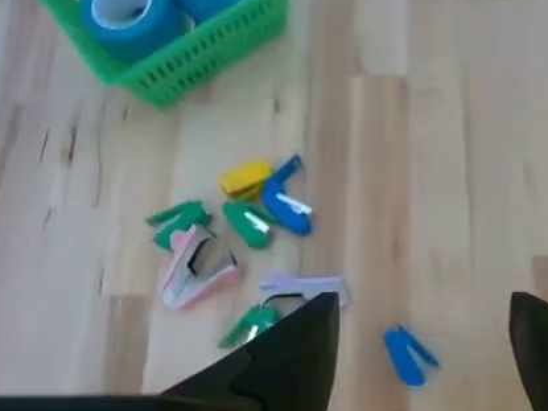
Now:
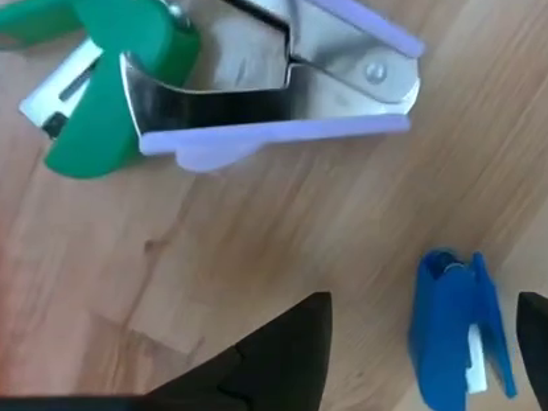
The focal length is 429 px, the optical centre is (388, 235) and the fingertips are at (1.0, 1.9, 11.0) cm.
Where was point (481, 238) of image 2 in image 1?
[397, 319]
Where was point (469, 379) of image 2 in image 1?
[419, 366]
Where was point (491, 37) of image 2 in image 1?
[359, 263]
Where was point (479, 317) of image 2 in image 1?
[408, 342]
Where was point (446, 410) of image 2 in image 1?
[418, 382]
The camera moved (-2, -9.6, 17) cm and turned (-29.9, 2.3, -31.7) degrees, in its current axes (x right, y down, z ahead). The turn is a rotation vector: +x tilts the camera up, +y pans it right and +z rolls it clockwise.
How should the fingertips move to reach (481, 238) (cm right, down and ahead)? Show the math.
Same point in image 1: (397, 319)
Lens distortion: small
Corrected for the turn = (397, 319) rotated by (29.9, -2.3, 31.7) degrees = (396, 88)
Shift in y = 88 - 238 = -150 px
Pixels from centre = 88 - 235 = -147 px
Depth = (focal length · move down - pixels from centre · move ahead) / shift = (429 · (-9.6) - (-147) · 17) / (-150) = (-4118.4 - (-2499)) / (-150) = -1619.4 / (-150) = 10.8 cm
Right of the camera = (x - centre x) · depth / focal length = (481 - 388) · 10.8 / 429 = 2.3 cm
Down from the camera = (y - centre y) · depth / focal length = (238 - 235) · 10.8 / 429 = 0.1 cm
Offset = (right, down, depth) - fingertips = (2.3, 0.1, 10.8) - (1.0, 1.9, 11.0) = (1.3, -1.8, -0.2) cm
Between the fingers? maybe
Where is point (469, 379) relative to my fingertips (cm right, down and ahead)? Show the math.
Same point in image 1: (419, 366)
Lens distortion: small
Corrected for the turn = (419, 366) rotated by (29.9, -2.3, 31.7) degrees = (391, 140)
Shift in y = 140 - 379 = -239 px
Pixels from centre = 140 - 235 = -95 px
Depth = (focal length · move down - pixels from centre · move ahead) / shift = (429 · (-9.6) - (-95) · 17) / (-239) = (-4118.4 - (-1615)) / (-239) = -2503.4 / (-239) = 10.5 cm
Right of the camera = (x - centre x) · depth / focal length = (469 - 388) · 10.5 / 429 = 2.0 cm
Down from the camera = (y - centre y) · depth / focal length = (379 - 235) · 10.5 / 429 = 3.5 cm
Offset = (right, down, depth) - fingertips = (2.0, 3.5, 10.5) - (1.0, 1.9, 11.0) = (1.0, 1.6, -0.5) cm
Between the fingers? maybe
